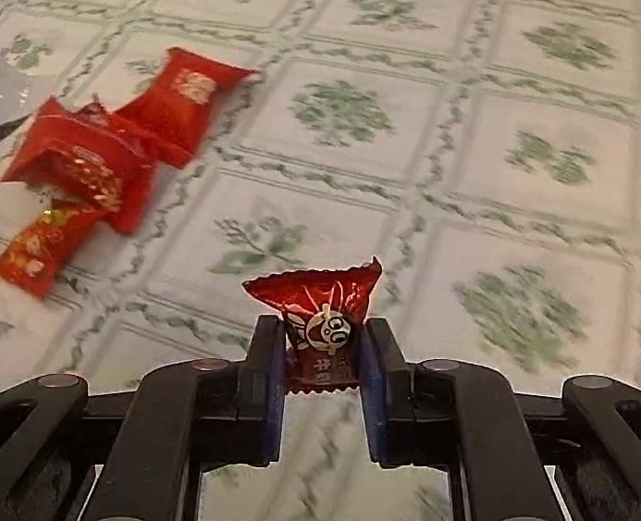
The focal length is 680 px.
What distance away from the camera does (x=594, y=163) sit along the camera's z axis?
0.297m

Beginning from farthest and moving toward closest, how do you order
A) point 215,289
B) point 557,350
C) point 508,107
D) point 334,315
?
point 508,107
point 215,289
point 557,350
point 334,315

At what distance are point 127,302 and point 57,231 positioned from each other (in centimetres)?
4.0

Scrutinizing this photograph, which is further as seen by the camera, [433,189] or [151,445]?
[433,189]

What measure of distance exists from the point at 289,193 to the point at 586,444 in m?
0.227

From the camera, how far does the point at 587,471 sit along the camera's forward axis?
7.9 cm

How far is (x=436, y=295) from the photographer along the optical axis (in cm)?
26.0

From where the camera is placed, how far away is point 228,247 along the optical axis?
0.281m

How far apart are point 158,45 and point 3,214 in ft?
0.449

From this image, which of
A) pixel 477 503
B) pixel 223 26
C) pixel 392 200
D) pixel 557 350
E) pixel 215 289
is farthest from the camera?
pixel 223 26

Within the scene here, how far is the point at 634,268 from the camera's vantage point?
26.0cm

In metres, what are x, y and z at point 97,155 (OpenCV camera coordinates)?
(-0.093, -0.042, 0.278)

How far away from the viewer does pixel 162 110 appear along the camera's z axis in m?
0.309

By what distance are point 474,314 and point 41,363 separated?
0.164 metres

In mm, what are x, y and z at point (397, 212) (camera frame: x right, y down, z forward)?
(32, -20, 287)

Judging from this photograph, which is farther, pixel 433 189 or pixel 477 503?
pixel 433 189

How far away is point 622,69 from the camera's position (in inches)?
13.11

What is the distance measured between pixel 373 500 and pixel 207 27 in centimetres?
27.9

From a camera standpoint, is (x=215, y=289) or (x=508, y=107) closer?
(x=215, y=289)

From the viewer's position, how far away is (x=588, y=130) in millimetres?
309

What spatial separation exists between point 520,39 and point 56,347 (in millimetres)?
278

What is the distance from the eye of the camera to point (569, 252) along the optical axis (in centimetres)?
26.8

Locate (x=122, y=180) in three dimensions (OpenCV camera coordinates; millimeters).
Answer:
(-83, -32, 283)
